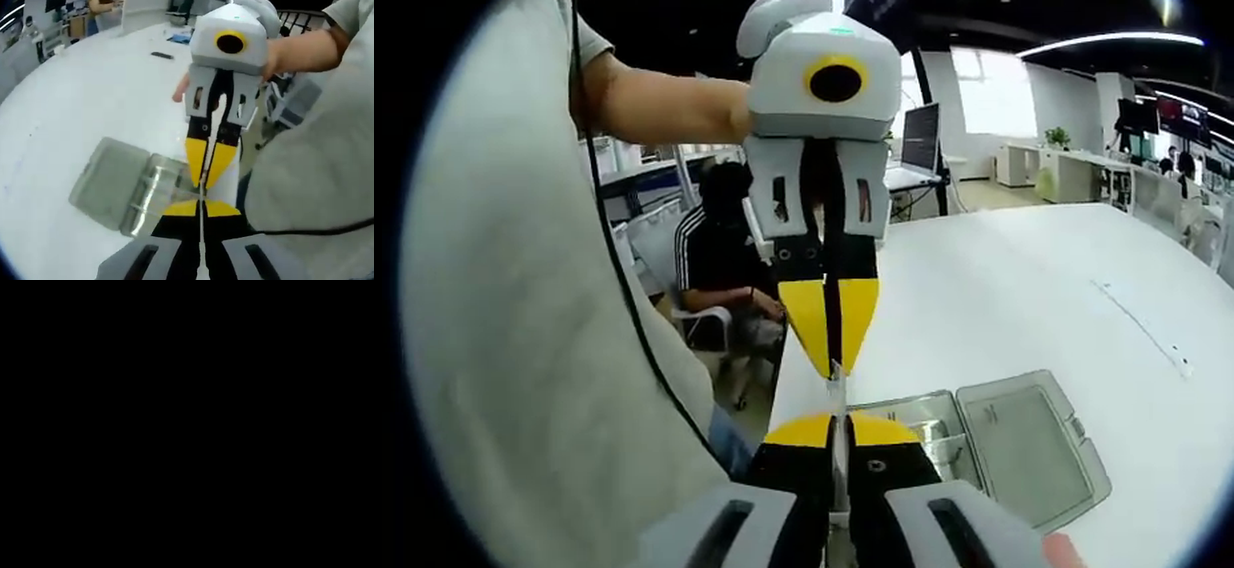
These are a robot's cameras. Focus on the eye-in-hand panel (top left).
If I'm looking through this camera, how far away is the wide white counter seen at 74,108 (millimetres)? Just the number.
350
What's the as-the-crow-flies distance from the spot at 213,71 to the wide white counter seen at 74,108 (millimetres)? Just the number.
430
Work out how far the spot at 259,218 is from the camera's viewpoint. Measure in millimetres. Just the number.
210
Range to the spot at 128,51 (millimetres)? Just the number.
621
